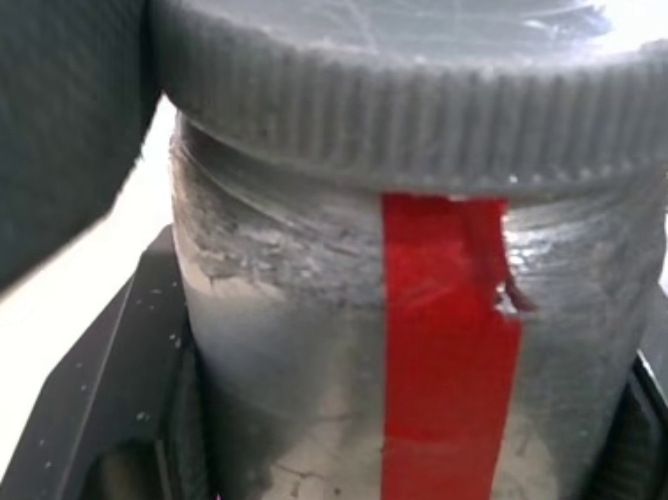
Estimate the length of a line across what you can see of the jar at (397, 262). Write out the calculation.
True size ≈ 4.2 cm
Edge pixels: (181, 262), (661, 262)
Size in pixels = 661 - 181 = 480 px
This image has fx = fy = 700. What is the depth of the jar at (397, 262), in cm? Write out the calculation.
Distance = focal length * true size / size in pixels = 700 * 4.2 / 480 = 6.1 cm
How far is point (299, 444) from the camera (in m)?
0.061
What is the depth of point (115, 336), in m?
0.066
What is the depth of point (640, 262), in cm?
5.8
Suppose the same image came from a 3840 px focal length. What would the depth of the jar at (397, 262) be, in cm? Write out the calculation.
Distance = focal length * true size / size in pixels = 3840 * 4.2 / 480 = 33.6 cm
